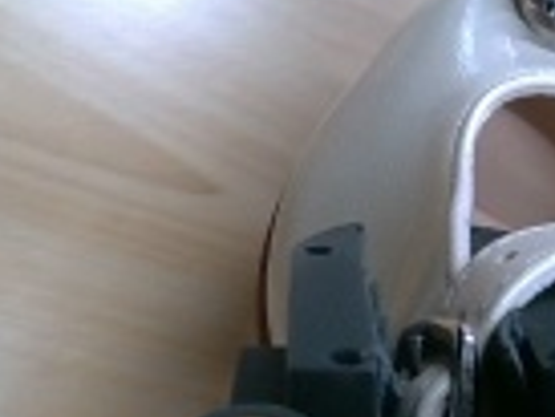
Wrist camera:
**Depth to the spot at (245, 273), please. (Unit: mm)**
185mm

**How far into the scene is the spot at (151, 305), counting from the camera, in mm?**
168mm

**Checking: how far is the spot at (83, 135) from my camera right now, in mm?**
173mm

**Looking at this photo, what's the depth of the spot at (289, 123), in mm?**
213mm

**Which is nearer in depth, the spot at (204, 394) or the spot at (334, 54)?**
The spot at (204, 394)

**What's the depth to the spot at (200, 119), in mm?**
195mm

